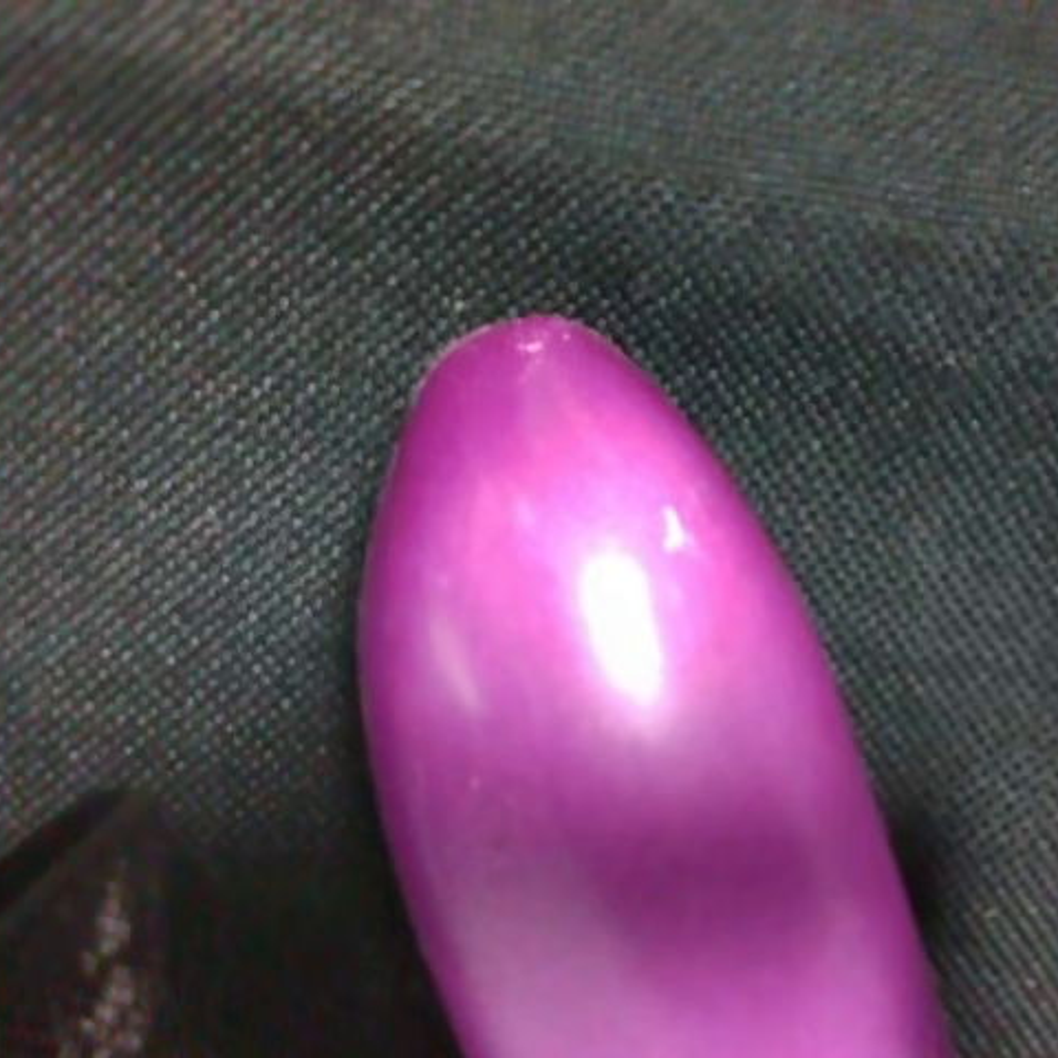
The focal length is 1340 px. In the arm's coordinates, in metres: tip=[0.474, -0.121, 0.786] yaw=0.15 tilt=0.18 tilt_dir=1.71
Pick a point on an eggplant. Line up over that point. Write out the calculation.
Eggplant: pixel (622, 750)
Going straight down, the gripper lands at: (672, 859)
Offset right in the image ≈ -0.004 m
Offset up in the image ≈ 0.011 m
Image right, in the arm's axes = (cos(yaw), sin(yaw)) = (cos(0.15), sin(0.15)) = (0.989, 0.149)
Image up, in the arm's axes = (-sin(yaw), cos(yaw)) = (-0.149, 0.989)
Move = offset right × image right + offset up × image up = -0.004 × (0.989, 0.149) + 0.011 × (-0.149, 0.989) = (-0.006, 0.010) m
New position = tip + move = (0.474, -0.121) + (-0.006, 0.010) = (0.468, -0.111) m
Distance to move = √((-0.006)² + 0.010²) = 0.012 m
Lined up to begin with (within 0.02 m)? 0.012 < 0.02, so yes
